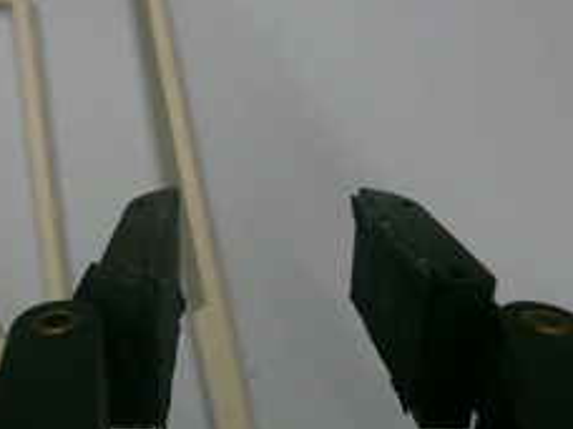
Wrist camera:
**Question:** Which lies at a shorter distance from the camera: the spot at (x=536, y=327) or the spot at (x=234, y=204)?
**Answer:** The spot at (x=536, y=327).

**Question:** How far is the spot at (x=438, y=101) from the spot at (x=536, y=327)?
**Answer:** 190 mm.

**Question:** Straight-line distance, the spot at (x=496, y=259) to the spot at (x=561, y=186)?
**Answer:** 46 mm.

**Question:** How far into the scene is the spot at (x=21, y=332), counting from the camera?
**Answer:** 65 mm.

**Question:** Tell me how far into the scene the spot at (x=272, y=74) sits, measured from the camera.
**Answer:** 240 mm.

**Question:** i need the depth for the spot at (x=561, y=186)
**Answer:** 246 mm.

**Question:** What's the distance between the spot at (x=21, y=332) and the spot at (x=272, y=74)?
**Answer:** 193 mm.

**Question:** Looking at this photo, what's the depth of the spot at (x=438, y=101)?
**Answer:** 249 mm.

